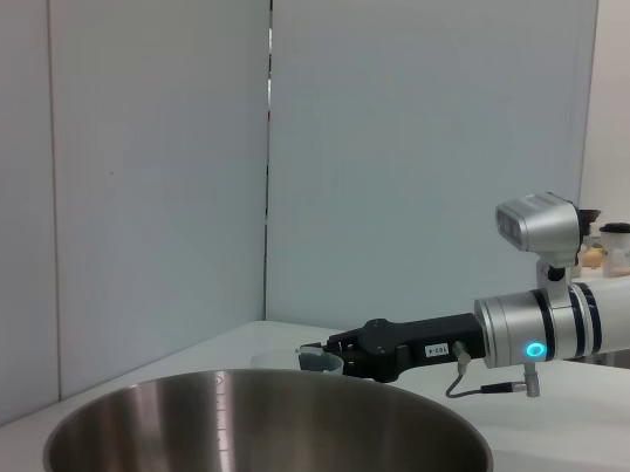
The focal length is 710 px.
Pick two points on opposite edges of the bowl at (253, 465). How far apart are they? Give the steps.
Actual span ~ 21.1 cm
Opposite edges: (45, 465), (491, 465)
Apparent span = 491 - 45 = 446 px
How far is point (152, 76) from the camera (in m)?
0.75
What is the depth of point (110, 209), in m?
0.70
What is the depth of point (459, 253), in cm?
92.2
